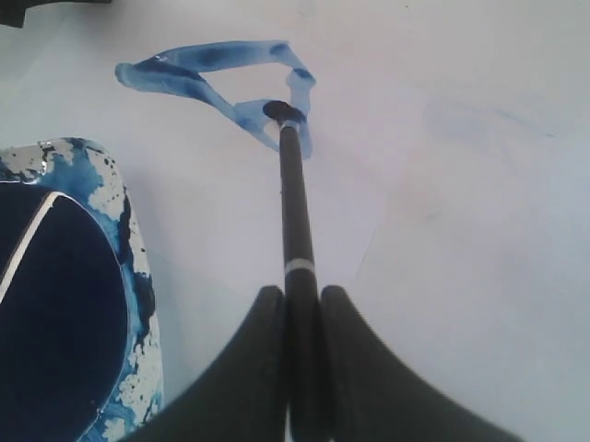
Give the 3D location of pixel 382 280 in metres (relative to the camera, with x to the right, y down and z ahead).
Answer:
(0.065, 0.058, 0.337)

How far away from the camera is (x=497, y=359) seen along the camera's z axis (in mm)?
327

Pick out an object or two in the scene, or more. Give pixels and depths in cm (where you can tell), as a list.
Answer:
- blue triangle [184,66]: 37.3 cm
- brush [295,212]

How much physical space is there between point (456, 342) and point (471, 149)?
0.495 ft

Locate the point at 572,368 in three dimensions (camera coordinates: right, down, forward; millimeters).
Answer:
(199, 120, 328)

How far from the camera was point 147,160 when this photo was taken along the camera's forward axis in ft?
1.150

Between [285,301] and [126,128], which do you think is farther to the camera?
[126,128]

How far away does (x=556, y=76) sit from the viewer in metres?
0.392

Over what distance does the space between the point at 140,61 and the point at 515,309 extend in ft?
1.144

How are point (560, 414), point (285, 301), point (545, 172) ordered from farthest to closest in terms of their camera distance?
point (545, 172) > point (560, 414) > point (285, 301)

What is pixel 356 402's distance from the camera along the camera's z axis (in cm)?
6.8

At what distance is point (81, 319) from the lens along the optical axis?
1.017ft

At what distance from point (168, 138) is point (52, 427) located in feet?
0.694

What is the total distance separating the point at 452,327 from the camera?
0.331 m

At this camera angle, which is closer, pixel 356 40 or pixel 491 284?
pixel 491 284

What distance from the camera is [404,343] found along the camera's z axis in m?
0.326

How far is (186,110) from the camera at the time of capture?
0.363 metres

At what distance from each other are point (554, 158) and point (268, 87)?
0.239m
